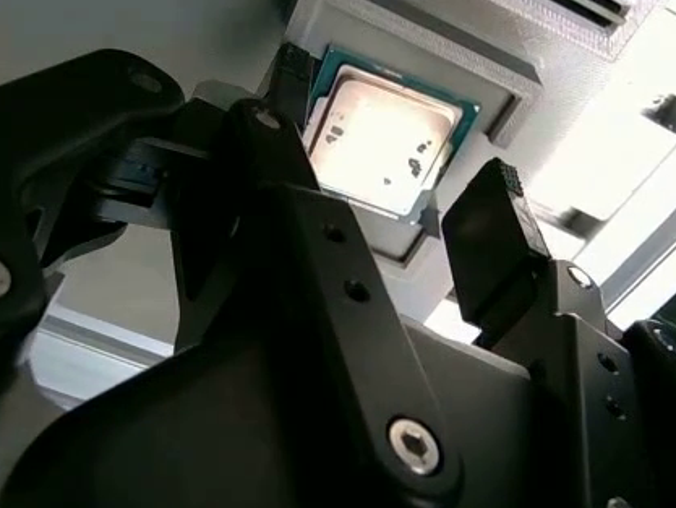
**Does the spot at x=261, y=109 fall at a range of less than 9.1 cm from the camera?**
No

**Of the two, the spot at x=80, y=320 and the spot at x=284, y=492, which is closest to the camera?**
Pretty sure it's the spot at x=284, y=492.

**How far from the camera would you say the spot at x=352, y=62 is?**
About 14.1 cm.

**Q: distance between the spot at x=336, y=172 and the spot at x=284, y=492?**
That's roughly 10.0 cm.

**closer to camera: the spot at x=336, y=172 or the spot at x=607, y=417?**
That's the spot at x=607, y=417.

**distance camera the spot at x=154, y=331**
Close to 21.4 cm.

